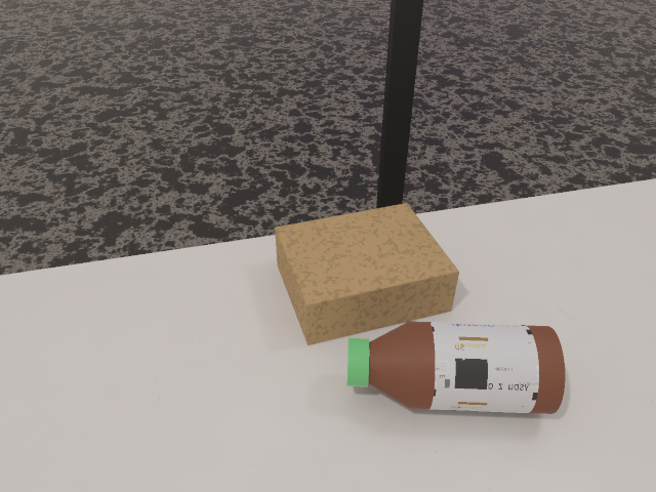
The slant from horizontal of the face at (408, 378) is 63 deg.
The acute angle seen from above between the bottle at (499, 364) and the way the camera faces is 88 deg.
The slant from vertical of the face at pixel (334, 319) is 0 deg.
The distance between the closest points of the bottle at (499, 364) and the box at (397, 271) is 1.1 inches.
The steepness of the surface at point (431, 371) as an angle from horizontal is 48 deg.
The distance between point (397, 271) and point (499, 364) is 4.1 inches.
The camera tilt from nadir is 51 deg.
